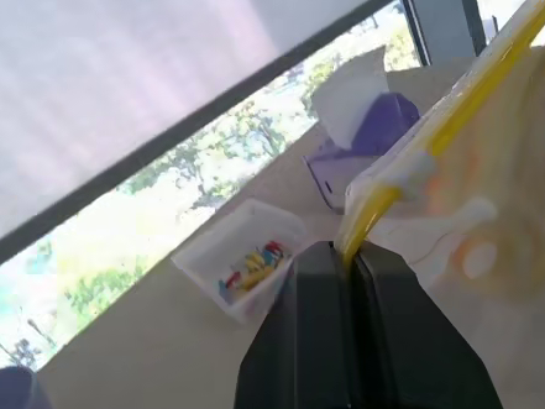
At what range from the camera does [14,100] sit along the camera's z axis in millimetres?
690

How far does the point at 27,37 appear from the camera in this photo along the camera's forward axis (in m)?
0.69

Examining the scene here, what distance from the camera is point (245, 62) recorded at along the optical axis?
2.851 ft

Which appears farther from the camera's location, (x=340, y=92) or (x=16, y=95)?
(x=16, y=95)

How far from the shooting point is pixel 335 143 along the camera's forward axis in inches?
18.55

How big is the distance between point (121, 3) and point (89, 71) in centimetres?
11.3

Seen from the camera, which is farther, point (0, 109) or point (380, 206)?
point (0, 109)

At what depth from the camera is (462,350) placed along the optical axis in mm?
65

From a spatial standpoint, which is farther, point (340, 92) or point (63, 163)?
point (63, 163)

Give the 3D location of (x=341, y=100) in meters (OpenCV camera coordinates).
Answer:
(0.066, -0.098, 0.468)

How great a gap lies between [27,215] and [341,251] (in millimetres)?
727

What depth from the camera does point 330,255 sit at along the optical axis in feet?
0.28

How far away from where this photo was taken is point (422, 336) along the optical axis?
66 millimetres

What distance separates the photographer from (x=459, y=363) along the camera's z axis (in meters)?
0.06

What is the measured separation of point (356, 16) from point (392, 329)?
1.00m

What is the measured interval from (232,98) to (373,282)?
0.81 m

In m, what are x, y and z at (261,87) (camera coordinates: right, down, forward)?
(-0.019, -0.208, 0.882)

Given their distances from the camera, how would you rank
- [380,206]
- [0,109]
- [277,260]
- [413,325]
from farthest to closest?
1. [0,109]
2. [277,260]
3. [380,206]
4. [413,325]

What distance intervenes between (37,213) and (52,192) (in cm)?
3.7

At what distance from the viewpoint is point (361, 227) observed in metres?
0.09

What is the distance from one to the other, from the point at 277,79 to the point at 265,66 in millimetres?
56

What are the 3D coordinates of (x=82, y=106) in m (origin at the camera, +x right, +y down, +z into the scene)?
(-0.279, -0.143, 0.736)

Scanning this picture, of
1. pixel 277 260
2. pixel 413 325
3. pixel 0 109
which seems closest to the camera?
pixel 413 325
